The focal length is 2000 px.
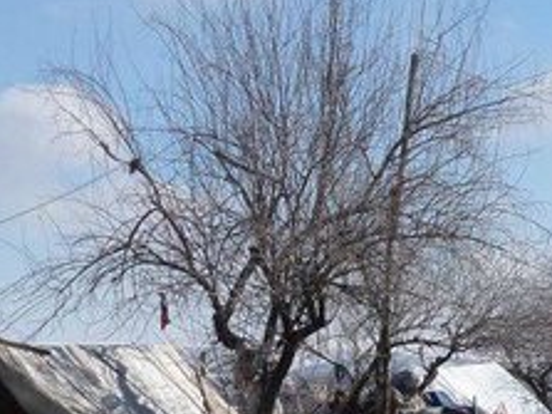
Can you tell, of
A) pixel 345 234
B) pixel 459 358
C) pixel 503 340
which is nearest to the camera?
pixel 345 234

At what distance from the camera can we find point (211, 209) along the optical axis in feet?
86.9

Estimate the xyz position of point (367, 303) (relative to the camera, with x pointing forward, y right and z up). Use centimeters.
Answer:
(2714, 124, -131)

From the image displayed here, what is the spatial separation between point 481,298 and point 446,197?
38.8 feet

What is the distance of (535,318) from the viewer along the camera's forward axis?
4386 centimetres

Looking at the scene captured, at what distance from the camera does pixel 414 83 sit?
93.8 ft

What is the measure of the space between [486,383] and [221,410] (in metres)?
24.0

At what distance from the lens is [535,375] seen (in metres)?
50.5

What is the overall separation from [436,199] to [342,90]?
1.96 meters

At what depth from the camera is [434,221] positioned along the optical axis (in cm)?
2700

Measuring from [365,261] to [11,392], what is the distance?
4.92m

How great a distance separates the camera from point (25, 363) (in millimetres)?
26298

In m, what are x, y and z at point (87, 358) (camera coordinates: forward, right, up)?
(27.51, -2.58, -2.07)

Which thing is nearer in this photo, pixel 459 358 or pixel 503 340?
pixel 503 340

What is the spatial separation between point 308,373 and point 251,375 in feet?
24.5

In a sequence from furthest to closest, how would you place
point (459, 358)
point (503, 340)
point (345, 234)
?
point (459, 358), point (503, 340), point (345, 234)

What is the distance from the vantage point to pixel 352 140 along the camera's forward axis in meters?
27.1

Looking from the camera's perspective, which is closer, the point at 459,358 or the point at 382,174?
the point at 382,174

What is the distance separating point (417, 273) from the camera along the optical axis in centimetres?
2891

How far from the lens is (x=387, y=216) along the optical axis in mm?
26408

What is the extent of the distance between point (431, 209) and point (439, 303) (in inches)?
283

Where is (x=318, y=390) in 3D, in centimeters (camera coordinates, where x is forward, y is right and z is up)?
(3429, 72, -314)

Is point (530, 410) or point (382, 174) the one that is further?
point (530, 410)
